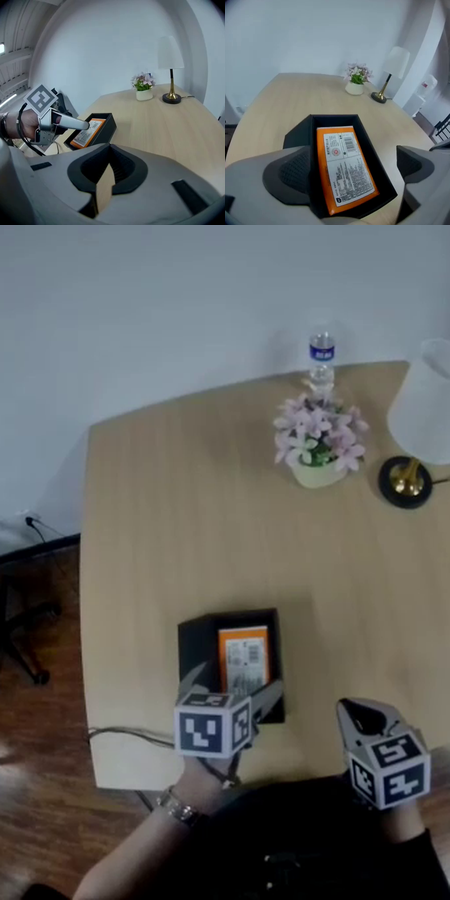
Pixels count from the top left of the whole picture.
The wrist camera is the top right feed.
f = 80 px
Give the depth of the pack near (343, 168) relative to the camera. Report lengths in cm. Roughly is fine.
11 centimetres

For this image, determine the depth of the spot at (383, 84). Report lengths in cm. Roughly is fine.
93 centimetres

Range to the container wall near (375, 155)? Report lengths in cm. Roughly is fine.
12 centimetres

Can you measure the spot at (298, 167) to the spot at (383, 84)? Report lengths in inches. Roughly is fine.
48 inches

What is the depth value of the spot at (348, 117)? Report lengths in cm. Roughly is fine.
19 centimetres

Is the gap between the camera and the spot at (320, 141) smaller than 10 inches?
yes

